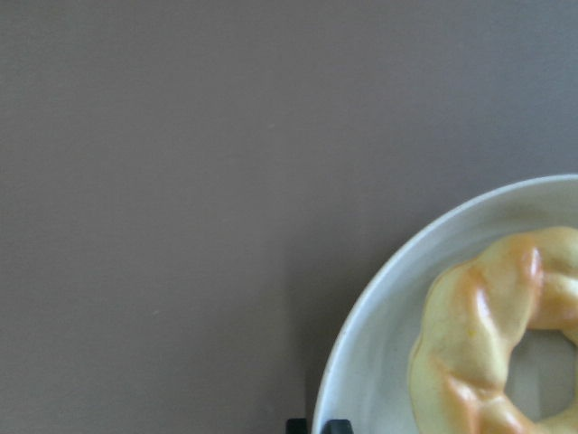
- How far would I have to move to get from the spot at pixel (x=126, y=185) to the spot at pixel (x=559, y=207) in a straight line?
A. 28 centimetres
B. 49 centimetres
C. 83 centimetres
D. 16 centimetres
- D
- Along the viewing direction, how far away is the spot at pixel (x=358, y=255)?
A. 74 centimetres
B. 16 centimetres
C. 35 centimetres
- B
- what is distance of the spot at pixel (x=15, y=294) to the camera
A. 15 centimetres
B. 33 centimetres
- A
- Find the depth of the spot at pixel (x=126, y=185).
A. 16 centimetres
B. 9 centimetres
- A
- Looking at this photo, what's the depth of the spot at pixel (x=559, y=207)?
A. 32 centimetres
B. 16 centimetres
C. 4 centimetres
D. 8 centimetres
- B
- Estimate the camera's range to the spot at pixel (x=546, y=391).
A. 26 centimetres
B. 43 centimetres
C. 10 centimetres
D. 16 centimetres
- D
